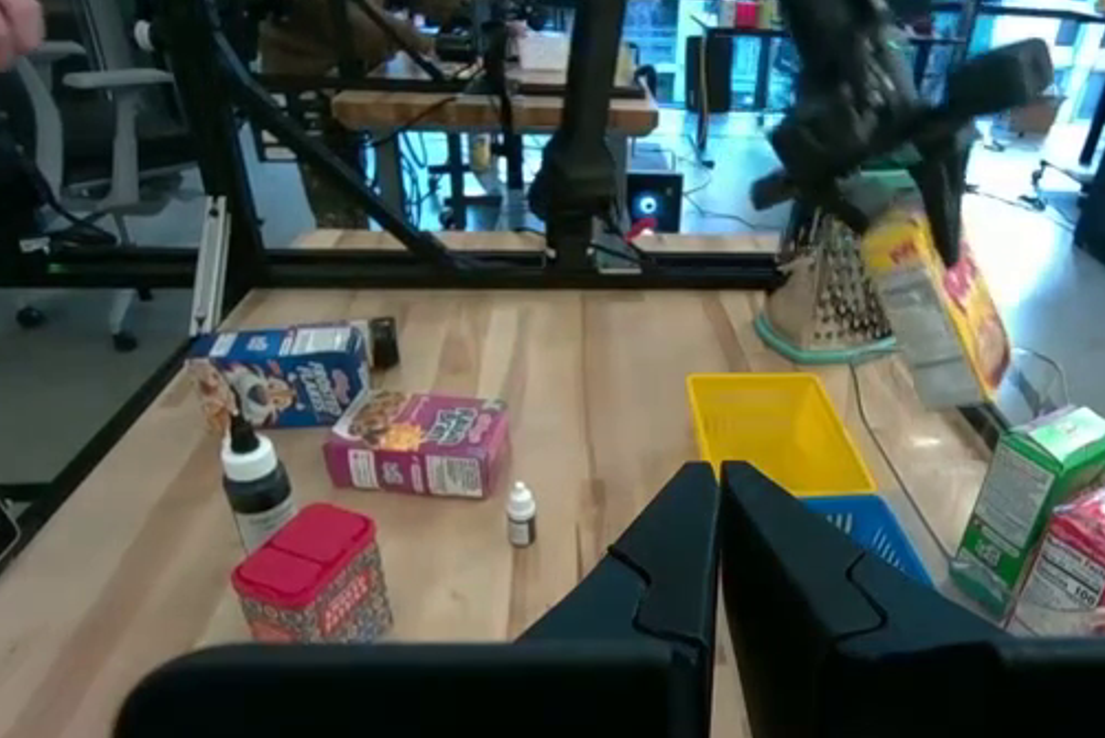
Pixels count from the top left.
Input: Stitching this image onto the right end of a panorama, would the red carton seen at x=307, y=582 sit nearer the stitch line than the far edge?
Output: yes
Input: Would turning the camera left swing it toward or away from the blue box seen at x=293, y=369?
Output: toward
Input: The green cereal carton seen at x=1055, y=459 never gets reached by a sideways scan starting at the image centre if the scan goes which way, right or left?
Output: left
